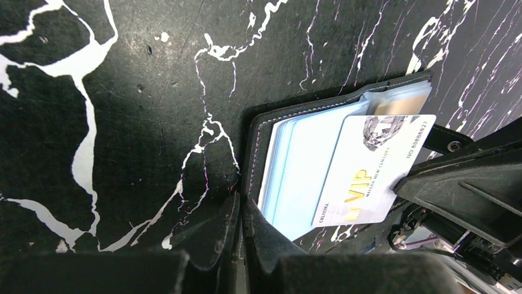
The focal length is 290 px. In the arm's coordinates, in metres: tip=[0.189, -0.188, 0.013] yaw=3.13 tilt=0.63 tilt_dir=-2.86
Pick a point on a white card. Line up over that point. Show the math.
White card: at (381, 140)
Spot straight below the gripper: (237, 196)
Gap right in the picture: about 0.081 m
Gap up in the picture: about 0.016 m
Picture right, in the arm's axes = (cos(yaw), sin(yaw)) = (cos(3.13), sin(3.13)) = (-1.000, 0.012)
Picture up, in the arm's axes = (-sin(yaw), cos(yaw)) = (-0.012, -1.000)
Move = gap right * picture right + gap up * picture up = 0.081 * (-1.000, 0.012) + 0.016 * (-0.012, -1.000) = (-0.081, -0.015) m
New position = tip + move = (0.189, -0.188) + (-0.081, -0.015) = (0.108, -0.203) m
Distance to move = sqrt((-0.081)^2 + (-0.015)^2) = 0.082 m
Lined up to begin with (within 0.02 m)? 0.082 >= 0.02, so no
